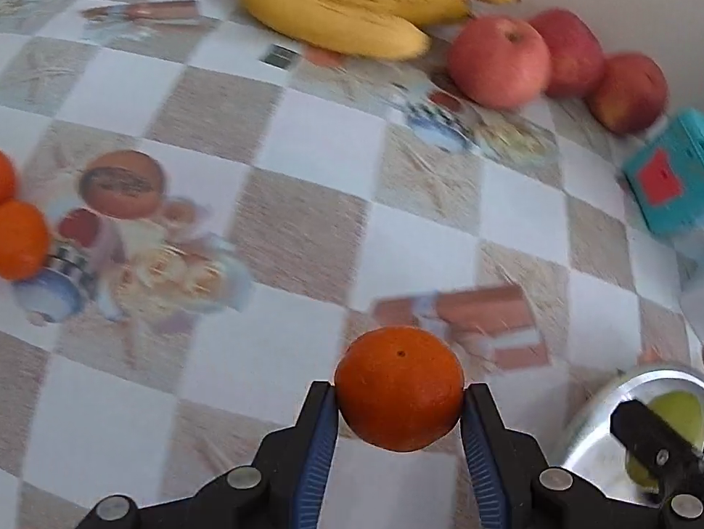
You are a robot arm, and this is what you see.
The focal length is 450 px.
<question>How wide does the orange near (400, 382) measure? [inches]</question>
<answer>1.3 in</answer>
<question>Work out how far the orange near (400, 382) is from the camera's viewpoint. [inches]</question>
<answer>4.3 in</answer>
